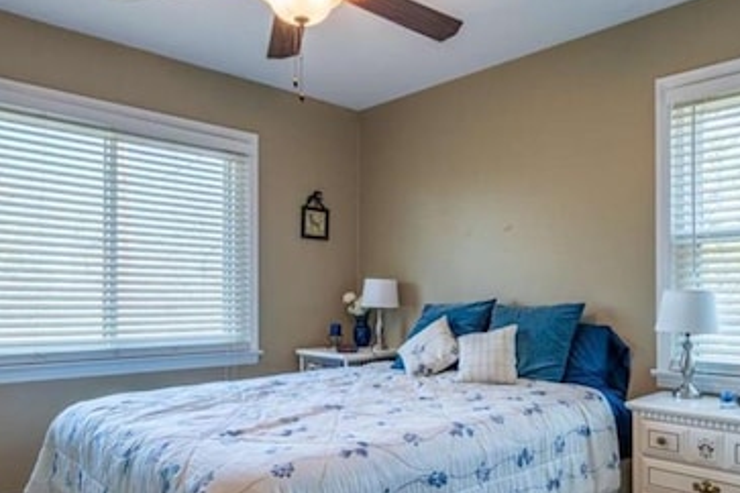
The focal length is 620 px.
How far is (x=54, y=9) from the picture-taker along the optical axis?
10.7ft

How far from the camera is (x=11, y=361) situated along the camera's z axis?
317cm

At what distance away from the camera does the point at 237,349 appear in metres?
4.04

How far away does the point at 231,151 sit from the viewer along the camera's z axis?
4102 millimetres

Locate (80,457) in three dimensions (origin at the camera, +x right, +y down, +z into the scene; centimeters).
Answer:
(-104, 77, 222)

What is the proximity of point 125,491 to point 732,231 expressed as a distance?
8.87 ft

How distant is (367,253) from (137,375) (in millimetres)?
1865

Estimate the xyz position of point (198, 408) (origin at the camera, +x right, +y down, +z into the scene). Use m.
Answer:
(-0.65, 0.62, 2.35)

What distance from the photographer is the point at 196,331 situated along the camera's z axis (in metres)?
3.89

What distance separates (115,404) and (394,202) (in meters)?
2.59

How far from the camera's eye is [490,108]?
12.9 ft

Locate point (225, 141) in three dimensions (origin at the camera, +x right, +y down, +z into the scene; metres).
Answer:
(-0.91, -0.65, 4.07)

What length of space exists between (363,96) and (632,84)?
1912 mm

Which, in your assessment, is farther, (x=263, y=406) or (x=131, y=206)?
(x=131, y=206)

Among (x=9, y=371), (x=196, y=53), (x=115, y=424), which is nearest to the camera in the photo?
(x=115, y=424)

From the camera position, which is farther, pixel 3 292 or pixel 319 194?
pixel 319 194

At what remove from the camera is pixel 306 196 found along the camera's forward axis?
14.7 feet

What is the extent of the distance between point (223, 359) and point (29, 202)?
4.64 feet

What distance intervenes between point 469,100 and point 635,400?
2156mm

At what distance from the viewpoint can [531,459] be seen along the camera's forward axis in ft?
7.28

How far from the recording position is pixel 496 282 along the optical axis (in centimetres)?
378

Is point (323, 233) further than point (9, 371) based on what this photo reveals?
Yes

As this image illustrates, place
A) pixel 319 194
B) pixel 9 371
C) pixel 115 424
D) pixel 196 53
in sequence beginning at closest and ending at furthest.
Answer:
pixel 115 424, pixel 9 371, pixel 196 53, pixel 319 194
